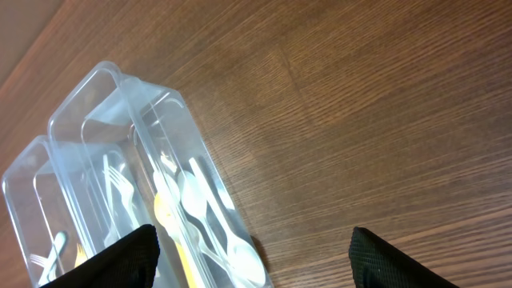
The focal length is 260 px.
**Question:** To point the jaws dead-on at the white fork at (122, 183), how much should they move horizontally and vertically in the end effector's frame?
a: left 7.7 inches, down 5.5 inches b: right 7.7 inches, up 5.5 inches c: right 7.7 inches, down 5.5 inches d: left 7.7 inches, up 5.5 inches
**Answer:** a: left 7.7 inches, down 5.5 inches

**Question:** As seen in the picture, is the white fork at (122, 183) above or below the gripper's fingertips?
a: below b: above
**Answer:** b: above

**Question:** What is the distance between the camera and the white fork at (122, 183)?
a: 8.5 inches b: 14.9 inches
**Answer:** b: 14.9 inches

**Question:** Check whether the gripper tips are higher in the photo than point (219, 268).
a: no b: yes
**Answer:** b: yes

